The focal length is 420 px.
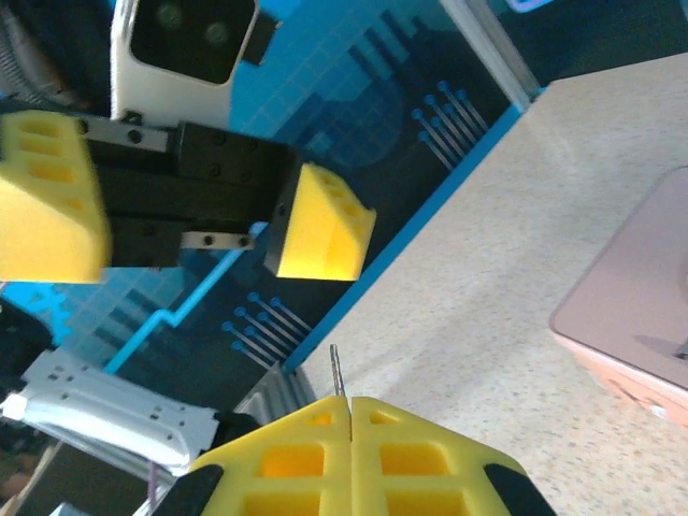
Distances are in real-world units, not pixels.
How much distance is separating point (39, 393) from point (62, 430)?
31.1cm

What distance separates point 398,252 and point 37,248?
0.719 meters

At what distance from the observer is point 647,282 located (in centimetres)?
29.4

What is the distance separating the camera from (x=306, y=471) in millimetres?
73

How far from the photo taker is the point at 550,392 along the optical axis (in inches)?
15.19

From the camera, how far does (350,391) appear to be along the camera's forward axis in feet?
1.978

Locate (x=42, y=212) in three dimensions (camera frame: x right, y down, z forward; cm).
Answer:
(-7.5, -1.2, 10.4)

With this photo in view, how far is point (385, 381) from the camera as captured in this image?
1.853ft

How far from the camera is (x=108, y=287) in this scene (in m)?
0.705

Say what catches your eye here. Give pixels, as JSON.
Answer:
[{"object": "key", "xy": [335, 371]}]

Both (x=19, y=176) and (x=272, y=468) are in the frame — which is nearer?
(x=272, y=468)

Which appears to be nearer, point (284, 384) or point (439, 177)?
point (284, 384)

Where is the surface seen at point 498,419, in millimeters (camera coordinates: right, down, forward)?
(148, 153, 406)

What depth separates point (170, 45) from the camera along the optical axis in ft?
0.531

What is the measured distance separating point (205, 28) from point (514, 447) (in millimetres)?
395

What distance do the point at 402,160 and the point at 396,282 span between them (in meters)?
0.253

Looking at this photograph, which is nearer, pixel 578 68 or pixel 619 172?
pixel 619 172

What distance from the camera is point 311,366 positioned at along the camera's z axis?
2.398 feet
